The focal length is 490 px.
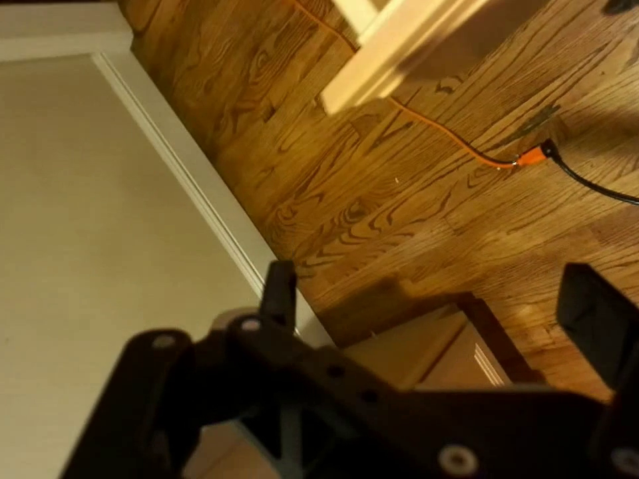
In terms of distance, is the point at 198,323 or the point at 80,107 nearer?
the point at 198,323

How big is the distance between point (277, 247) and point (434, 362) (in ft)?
2.49

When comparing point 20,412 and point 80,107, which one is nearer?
point 20,412

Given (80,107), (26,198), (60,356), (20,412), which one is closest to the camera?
(20,412)

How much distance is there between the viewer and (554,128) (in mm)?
990

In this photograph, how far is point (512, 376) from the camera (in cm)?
129.4

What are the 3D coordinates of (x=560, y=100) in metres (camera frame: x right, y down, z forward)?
(0.484, -0.278, 0.963)

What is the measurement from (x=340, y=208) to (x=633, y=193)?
0.73 meters

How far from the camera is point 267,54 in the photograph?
4.482 ft

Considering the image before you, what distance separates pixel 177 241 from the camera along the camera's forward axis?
149.1 cm

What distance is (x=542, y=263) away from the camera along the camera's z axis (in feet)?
3.68

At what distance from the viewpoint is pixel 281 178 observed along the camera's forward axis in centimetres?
152.1

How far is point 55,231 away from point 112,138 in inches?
15.03

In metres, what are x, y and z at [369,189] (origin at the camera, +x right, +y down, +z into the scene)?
(0.137, -0.136, 1.336)

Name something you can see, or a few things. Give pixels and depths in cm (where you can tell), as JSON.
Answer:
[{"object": "drawer", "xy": [405, 49]}, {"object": "wall", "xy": [56, 219], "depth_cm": 131.0}]

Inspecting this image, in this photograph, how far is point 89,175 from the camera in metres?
1.43

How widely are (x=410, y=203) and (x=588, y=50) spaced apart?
527 millimetres

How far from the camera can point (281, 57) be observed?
52.78 inches
